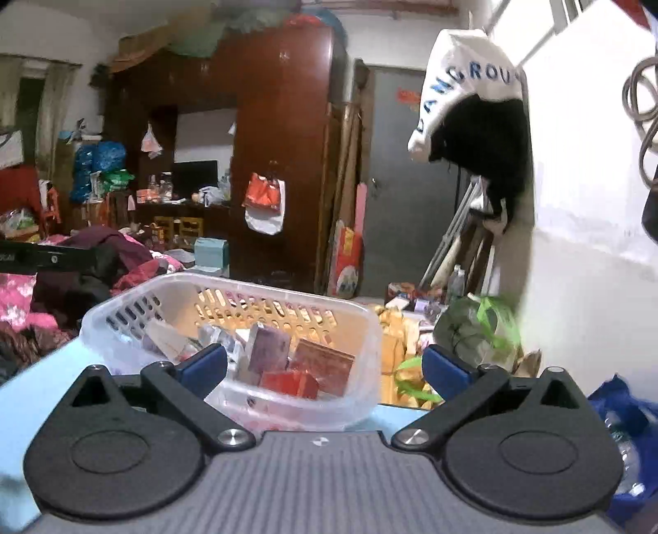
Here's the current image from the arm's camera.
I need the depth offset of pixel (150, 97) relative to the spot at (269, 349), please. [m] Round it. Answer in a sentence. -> The range offset of pixel (150, 97) beyond the spot at (269, 349) is 2.1 meters.
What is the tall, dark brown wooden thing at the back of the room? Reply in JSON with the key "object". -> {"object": "wardrobe"}
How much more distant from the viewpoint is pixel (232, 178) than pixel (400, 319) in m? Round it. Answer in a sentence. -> Along the optical axis, pixel (232, 178) is offset behind pixel (400, 319) by 1.3 meters.
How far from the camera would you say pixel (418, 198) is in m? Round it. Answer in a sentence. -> The range from the camera to pixel (418, 198) is 2.4 meters.
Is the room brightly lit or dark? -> Brightly lit
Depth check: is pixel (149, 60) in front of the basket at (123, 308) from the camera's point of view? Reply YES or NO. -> NO
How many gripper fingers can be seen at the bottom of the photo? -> There are two gripper fingers.
